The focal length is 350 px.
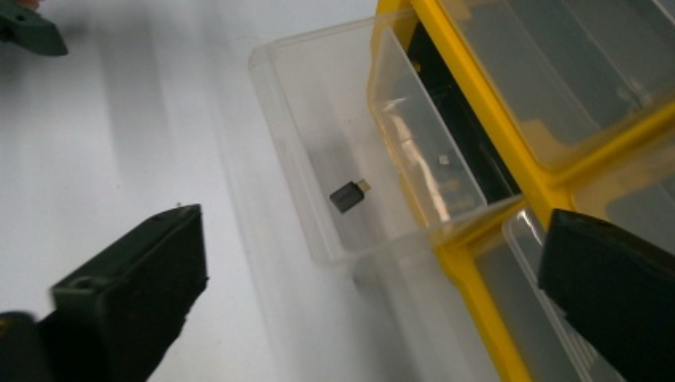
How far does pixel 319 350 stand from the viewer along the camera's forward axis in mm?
218

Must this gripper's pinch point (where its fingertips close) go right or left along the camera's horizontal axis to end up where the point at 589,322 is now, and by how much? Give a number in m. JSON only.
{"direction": "right", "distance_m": 0.046}

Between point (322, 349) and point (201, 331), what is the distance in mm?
77

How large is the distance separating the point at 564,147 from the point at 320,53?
126mm

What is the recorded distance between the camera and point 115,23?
0.309 metres

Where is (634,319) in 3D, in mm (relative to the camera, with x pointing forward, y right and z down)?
(65, 56, 24)

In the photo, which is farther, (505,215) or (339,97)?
(339,97)

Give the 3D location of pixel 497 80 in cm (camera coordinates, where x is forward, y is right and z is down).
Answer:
(14.9, 7.0, -4.8)

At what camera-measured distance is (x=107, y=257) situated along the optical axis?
0.064 metres

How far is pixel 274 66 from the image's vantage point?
0.561 feet

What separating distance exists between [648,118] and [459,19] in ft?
0.292

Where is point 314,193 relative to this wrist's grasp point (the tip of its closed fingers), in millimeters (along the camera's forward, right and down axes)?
(32, -18, -5)

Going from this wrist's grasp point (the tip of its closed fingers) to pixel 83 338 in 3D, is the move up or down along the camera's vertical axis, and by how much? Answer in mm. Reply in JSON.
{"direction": "down", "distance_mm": 17}

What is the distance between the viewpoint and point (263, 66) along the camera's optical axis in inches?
6.64

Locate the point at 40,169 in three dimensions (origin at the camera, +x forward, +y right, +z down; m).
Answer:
(0.253, -0.218, -0.016)

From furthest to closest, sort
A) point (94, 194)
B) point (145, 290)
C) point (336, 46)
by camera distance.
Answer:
point (94, 194) → point (336, 46) → point (145, 290)

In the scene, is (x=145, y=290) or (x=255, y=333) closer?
(x=145, y=290)

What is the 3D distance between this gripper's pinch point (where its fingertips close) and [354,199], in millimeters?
114

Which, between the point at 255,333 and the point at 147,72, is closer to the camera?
the point at 255,333

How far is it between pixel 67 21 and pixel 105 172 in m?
0.162

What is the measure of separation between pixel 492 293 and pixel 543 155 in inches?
4.19

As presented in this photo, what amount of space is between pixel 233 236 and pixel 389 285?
11.3cm

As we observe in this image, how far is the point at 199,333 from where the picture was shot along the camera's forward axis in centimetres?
21.8

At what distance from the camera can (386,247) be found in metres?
0.144

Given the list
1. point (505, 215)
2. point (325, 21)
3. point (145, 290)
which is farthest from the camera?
point (325, 21)

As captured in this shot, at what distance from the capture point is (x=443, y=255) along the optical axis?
22.3cm

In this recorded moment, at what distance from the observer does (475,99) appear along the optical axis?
15.6 centimetres
